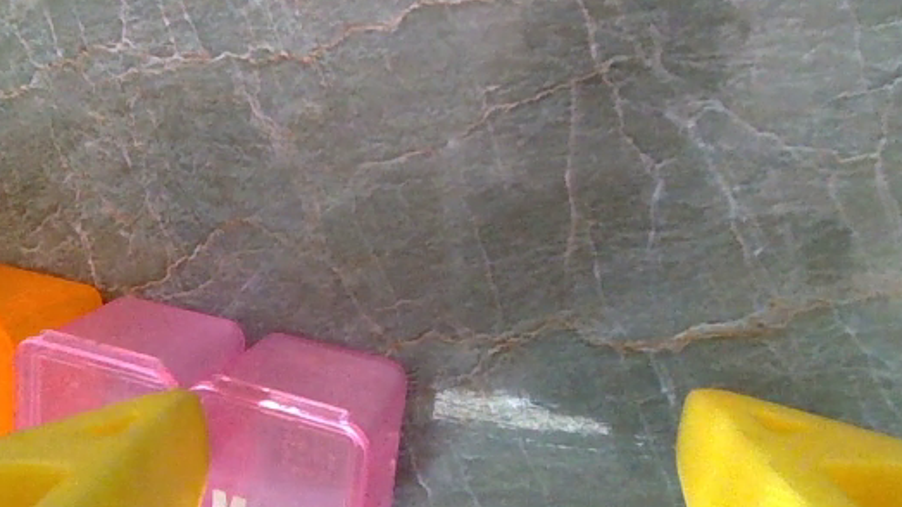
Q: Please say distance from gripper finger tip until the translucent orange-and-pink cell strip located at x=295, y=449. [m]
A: 0.021 meters
